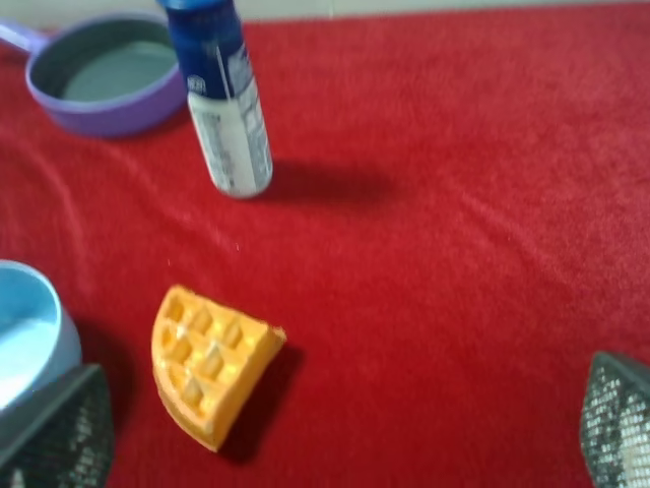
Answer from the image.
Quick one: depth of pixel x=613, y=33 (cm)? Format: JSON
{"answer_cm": 59}
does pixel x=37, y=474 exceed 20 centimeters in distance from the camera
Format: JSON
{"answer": false}
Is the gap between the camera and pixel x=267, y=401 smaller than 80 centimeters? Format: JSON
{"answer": true}
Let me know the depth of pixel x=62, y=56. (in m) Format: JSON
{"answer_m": 0.59}
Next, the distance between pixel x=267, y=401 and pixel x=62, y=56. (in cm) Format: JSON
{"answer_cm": 41}
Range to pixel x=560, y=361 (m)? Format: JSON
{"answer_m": 0.39}
